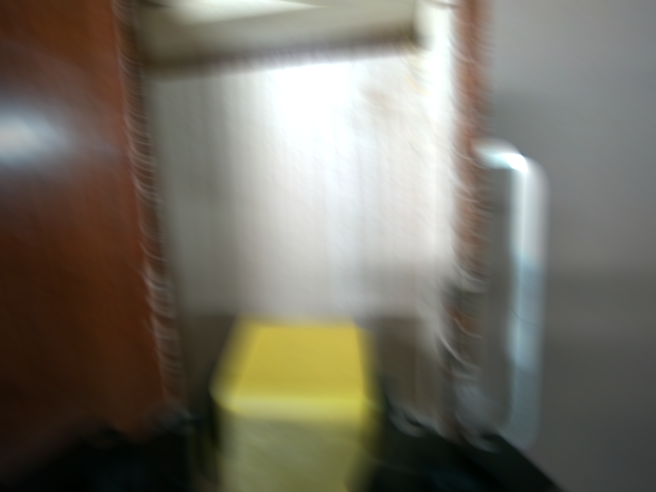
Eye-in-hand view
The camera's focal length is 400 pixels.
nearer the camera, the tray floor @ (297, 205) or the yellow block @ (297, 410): the yellow block
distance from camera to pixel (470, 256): 17 centimetres
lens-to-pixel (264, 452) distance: 13 centimetres
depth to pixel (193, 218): 27 centimetres
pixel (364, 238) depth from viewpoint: 25 centimetres
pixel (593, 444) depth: 35 centimetres
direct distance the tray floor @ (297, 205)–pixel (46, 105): 14 centimetres
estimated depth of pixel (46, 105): 18 centimetres
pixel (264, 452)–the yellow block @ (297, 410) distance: 2 centimetres
